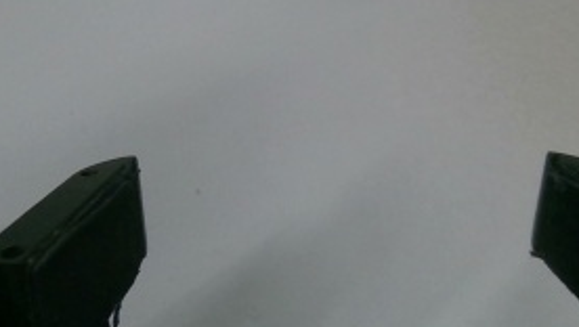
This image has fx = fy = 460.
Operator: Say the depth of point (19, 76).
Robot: About 6.9 inches.
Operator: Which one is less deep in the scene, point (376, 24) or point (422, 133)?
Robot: Pretty sure it's point (422, 133).
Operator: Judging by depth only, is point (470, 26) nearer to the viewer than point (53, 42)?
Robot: nope
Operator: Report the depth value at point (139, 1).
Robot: Around 8.1 inches.
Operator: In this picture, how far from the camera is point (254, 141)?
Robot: 6.5 inches or so.
